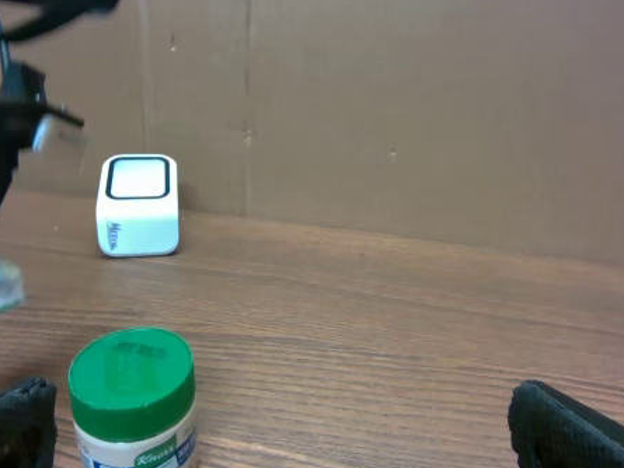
Operator: Which of point (340, 370) and point (464, 121) is at the front, depth-wise?
Robot: point (340, 370)
Operator: Which of point (610, 4) and point (455, 210) is at the front, depth-wise?
Robot: point (610, 4)
Operator: Which of point (31, 332) and point (561, 81) is at the front, depth-wise?
Robot: point (31, 332)
Operator: What distance separates point (530, 237) from the camera in cm? Just the number.
Robot: 61.0
